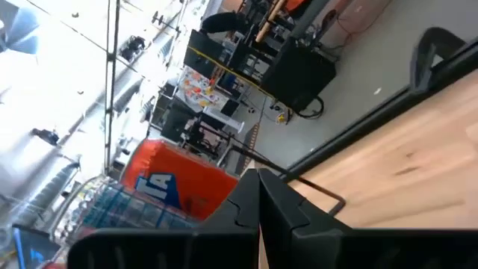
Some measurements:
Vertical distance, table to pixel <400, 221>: 0.0 centimeters
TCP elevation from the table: 19.7 centimeters
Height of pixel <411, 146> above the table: 0.0 centimeters
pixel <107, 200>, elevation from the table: 26.4 centimeters
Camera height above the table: 23.6 centimeters
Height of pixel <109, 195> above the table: 26.5 centimeters
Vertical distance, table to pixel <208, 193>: 19.0 centimeters
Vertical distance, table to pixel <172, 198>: 21.9 centimeters
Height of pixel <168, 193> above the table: 22.5 centimeters
